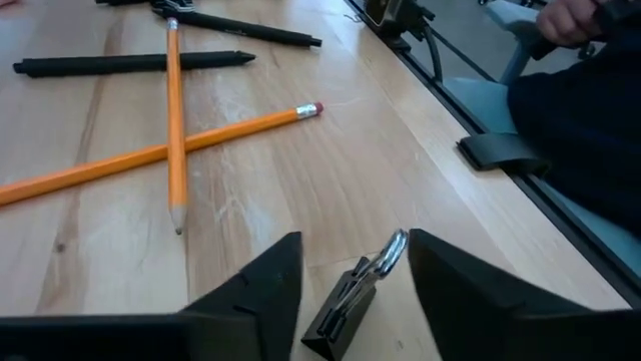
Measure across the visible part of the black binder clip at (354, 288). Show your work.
Real span ≈ 1.5 cm
Endpoints: (339, 279), (373, 299)
Span in the image = √((373 - 339)² + (299 - 279)²) = 39 px
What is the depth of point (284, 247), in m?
0.091
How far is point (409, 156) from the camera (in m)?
0.195
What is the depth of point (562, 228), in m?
0.172
